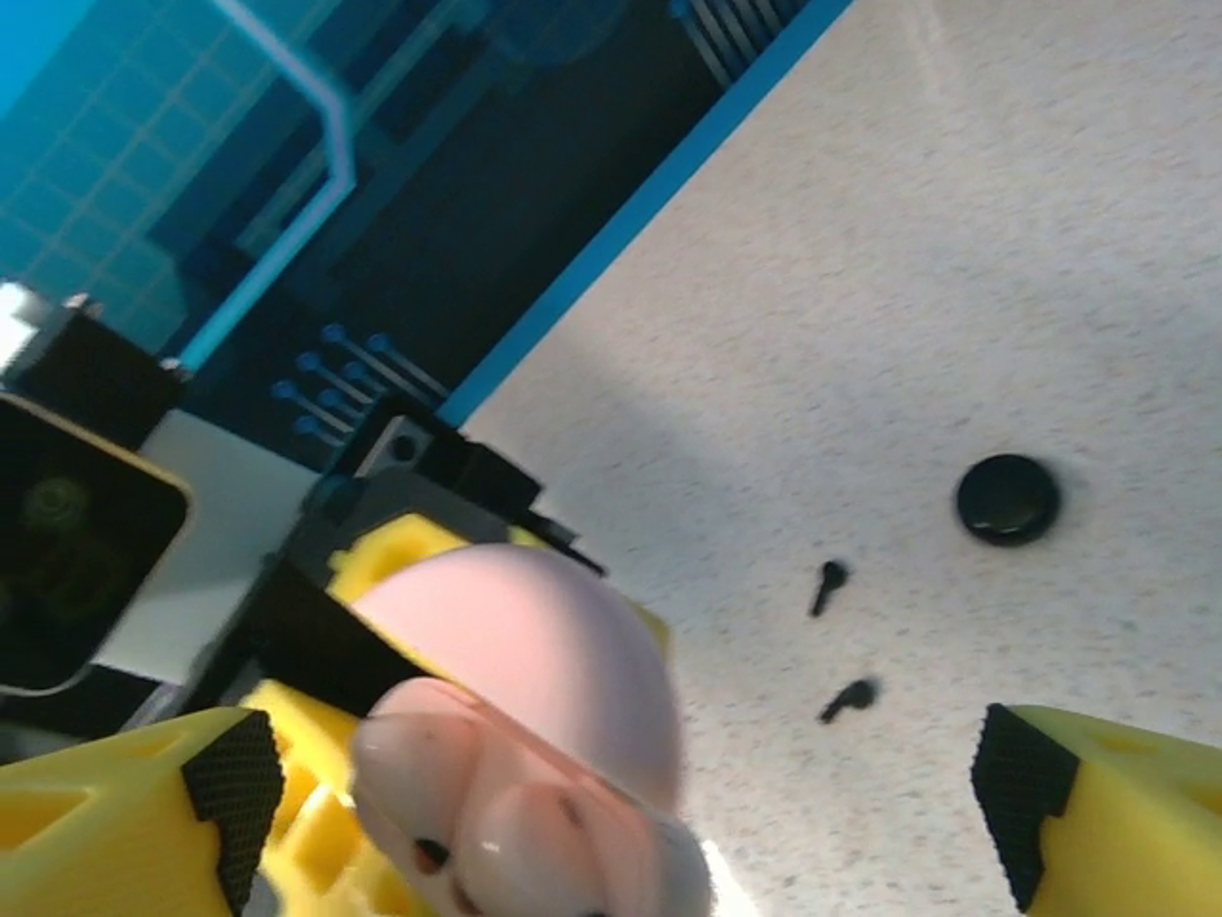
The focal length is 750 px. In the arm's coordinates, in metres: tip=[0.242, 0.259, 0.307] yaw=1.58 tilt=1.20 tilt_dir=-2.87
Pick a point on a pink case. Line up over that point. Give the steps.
Pink case: pixel (516, 746)
Going straight down, the gripper lands at: (624, 743)
Error right in the image ≈ -0.004 m
Error up in the image ≈ -0.003 m
Image right, in the arm's axes = (cos(yaw), sin(yaw)) = (cos(1.58), sin(1.58)) = (-0.009, 1.000)
Image up, in the arm's axes = (-sin(yaw), cos(yaw)) = (-1.000, -0.009)
Move = error right · image right + error up · image up = -0.004 · (-0.009, 1.000) + (-0.003) · (-1.000, -0.009) = (0.003, -0.004) m
Goal = tip + move = (0.242, 0.259) + (0.003, -0.004) = (0.245, 0.255) m
Distance to move = √(0.003² + (-0.004)²) = 0.005 m
Lined up before moving (within 0.02 m)? 0.005 < 0.02, so yes
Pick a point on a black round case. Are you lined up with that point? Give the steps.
Black round case: pixel (1007, 499)
Going straight down, the gripper lands at: (624, 743)
Error right in the image ≈ 0.041 m
Error up in the image ≈ 0.180 m
Image right, in the arm's axes = (cos(yaw), sin(yaw)) = (cos(1.58), sin(1.58)) = (-0.009, 1.000)
Image up, in the arm's axes = (-sin(yaw), cos(yaw)) = (-1.000, -0.009)
Move = error right · image right + error up · image up = 0.041 · (-0.009, 1.000) + 0.180 · (-1.000, -0.009) = (-0.180, 0.039) m
Goal = tip + move = (0.242, 0.259) + (-0.180, 0.039) = (0.062, 0.298) m
Distance to move = √((-0.180)² + 0.039²) = 0.184 m
Lined up (within 0.02 m)? 0.184 ≥ 0.02, so no
